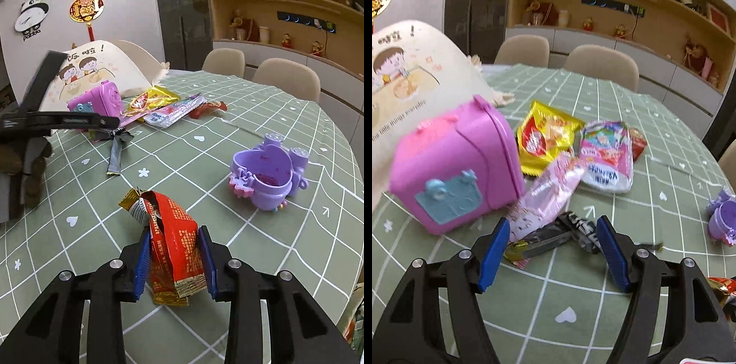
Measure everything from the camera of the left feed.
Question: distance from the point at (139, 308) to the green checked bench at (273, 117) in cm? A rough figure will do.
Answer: 37

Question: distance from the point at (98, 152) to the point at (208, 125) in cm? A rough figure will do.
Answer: 18

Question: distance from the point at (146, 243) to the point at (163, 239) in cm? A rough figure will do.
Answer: 1

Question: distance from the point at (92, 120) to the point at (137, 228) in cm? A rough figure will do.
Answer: 13

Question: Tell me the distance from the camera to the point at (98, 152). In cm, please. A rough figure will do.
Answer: 24

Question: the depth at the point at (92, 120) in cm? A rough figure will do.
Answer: 17

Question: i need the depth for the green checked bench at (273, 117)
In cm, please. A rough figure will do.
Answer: 30

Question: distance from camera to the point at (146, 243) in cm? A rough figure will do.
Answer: 9

